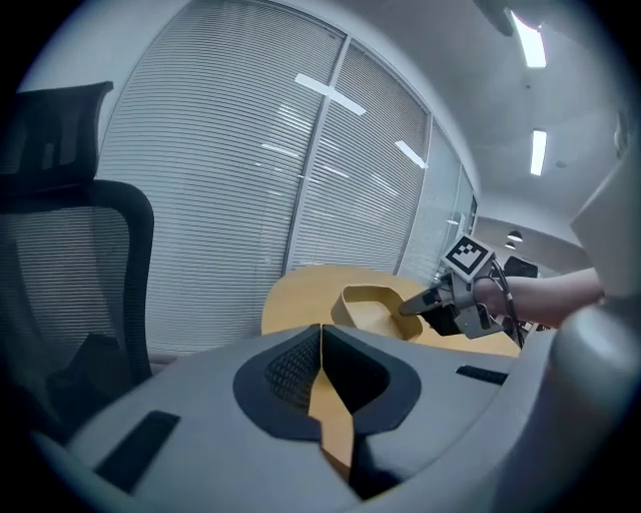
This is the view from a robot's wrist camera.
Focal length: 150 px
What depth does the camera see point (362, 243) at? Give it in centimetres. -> Around 118.6 cm.
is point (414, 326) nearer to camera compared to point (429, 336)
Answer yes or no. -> Yes.
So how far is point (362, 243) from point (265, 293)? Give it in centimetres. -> Around 80.5 cm.
